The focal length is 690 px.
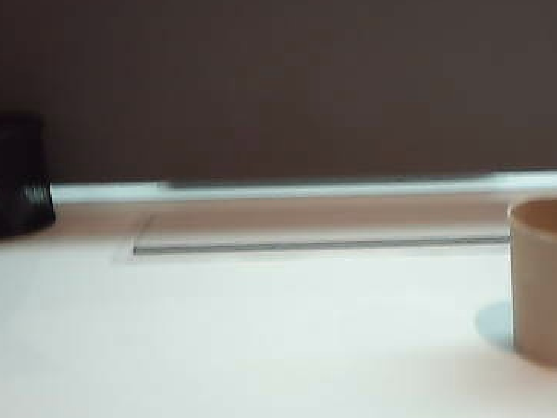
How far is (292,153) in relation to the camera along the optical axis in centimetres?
71.1

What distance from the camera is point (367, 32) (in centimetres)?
65.9

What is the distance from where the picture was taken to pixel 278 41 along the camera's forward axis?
2.191 ft

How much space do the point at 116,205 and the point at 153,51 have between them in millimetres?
171

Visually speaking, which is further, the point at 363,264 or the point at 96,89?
the point at 96,89

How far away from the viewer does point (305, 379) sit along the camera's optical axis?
0.436 metres

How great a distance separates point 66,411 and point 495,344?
0.898 ft

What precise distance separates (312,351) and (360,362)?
3.5 centimetres

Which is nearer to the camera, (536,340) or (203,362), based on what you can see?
(536,340)

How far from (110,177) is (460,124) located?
1.188 feet

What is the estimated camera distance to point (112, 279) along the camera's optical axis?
1.917 ft

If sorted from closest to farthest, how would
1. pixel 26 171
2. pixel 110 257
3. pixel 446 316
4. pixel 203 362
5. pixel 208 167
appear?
pixel 203 362 → pixel 446 316 → pixel 110 257 → pixel 26 171 → pixel 208 167

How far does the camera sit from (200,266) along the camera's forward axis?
23.65 inches

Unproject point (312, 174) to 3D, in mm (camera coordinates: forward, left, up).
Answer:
(720, -35, 36)

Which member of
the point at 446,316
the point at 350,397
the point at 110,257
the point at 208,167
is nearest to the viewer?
the point at 350,397

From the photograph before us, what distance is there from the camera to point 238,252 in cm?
62.4

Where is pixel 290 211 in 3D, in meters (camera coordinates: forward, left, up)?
(0.711, -0.013, -0.002)

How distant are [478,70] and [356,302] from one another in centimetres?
28.8

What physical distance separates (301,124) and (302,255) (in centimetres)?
15.5

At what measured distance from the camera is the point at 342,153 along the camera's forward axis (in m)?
0.708

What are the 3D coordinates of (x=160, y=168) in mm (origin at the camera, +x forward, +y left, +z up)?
(726, 120, 41)

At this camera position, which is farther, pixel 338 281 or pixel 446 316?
pixel 338 281

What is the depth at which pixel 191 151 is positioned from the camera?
0.718 meters
